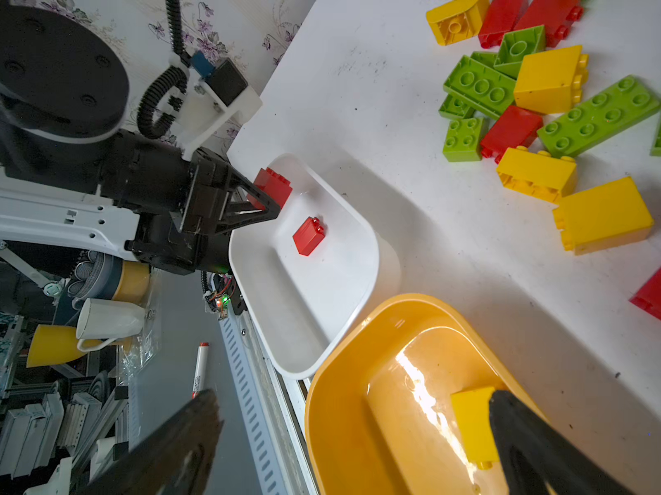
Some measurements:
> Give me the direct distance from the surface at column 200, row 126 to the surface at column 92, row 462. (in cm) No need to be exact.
83 cm.
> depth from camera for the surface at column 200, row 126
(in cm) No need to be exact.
26 cm.
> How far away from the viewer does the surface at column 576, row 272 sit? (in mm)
186 mm.
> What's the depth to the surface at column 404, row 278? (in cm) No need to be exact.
28 cm.
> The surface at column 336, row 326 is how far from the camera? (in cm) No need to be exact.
32 cm.
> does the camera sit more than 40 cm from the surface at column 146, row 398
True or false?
True.
